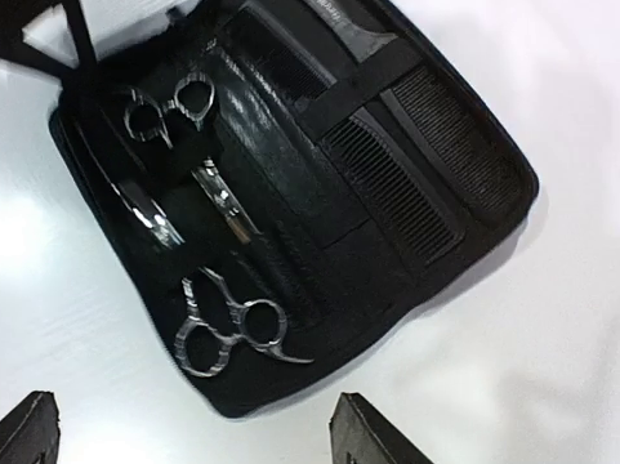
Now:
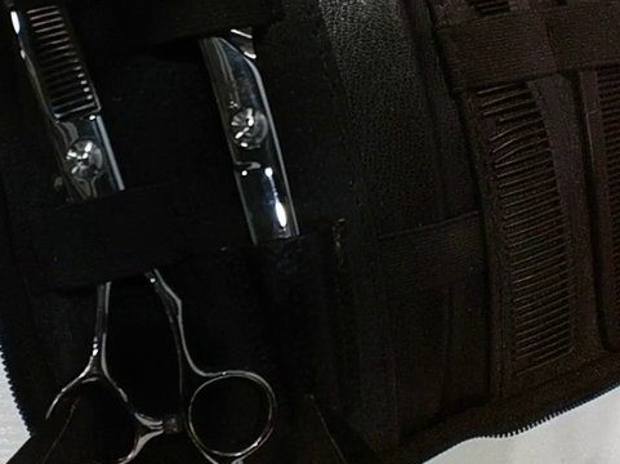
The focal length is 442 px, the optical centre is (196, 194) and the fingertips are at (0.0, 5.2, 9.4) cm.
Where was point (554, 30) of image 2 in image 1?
[357, 82]
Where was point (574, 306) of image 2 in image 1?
[440, 211]
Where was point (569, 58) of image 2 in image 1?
[370, 91]
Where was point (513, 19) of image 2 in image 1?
[331, 91]
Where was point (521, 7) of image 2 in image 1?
[332, 83]
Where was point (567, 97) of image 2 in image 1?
[377, 110]
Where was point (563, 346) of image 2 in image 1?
[447, 236]
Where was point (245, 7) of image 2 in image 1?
[205, 151]
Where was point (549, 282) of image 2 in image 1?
[413, 205]
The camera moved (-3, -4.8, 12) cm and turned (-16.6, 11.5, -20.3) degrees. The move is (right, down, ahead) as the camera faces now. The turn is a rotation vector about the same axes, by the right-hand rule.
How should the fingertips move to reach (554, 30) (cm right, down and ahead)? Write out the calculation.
Same point in image 1: (357, 82)
Lens distortion: too large to triangulate
Estimated depth ≈ 8.7 cm
Right of the camera ≈ 9.9 cm
Down from the camera ≈ -4.5 cm
From the fingertips = (right, down, depth) − fingertips = (9.9, -4.5, 8.7) − (0.0, 5.2, 9.4) = (9.9, -9.7, -0.7) cm
If I closed now, would that point be between the fingertips? no
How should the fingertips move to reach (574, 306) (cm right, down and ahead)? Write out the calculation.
Same point in image 1: (440, 211)
Lens distortion: too large to triangulate
Estimated depth ≈ 9.2 cm
Right of the camera ≈ 11.0 cm
Down from the camera ≈ 3.3 cm
From the fingertips = (right, down, depth) − fingertips = (11.0, 3.3, 9.2) − (0.0, 5.2, 9.4) = (11.0, -1.9, -0.2) cm
If I closed now, would that point be between the fingertips? no
